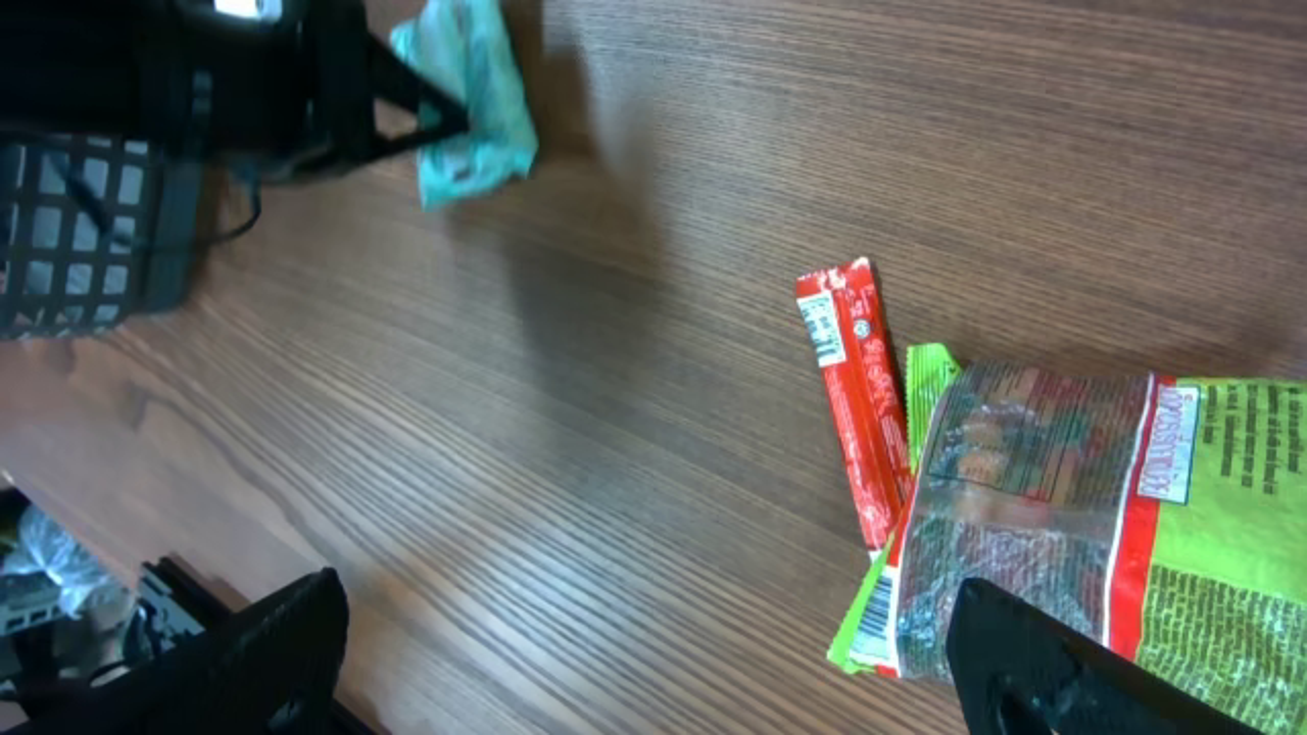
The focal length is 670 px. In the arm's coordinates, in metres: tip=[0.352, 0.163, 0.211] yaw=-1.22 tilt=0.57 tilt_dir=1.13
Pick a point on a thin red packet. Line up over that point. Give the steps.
Thin red packet: pixel (838, 295)
Going straight down, the gripper lands at: (851, 433)
Error right in the picture ≈ -0.007 m
Error up in the picture ≈ 0.061 m
Picture right, in the arm's axes = (cos(yaw), sin(yaw)) = (cos(-1.22), sin(-1.22)) = (0.344, -0.939)
Picture up, in the arm's axes = (-sin(yaw), cos(yaw)) = (0.939, 0.344)
Move = error right × picture right + error up × picture up = -0.007 × (0.344, -0.939) + 0.061 × (0.939, 0.344) = (0.055, 0.028) m
Target = tip + move = (0.352, 0.163) + (0.055, 0.028) = (0.407, 0.191) m
Distance to move = √(0.055² + 0.028²) = 0.062 m
Lined up to begin with (within 0.02 m)? 0.062 ≥ 0.02, so no
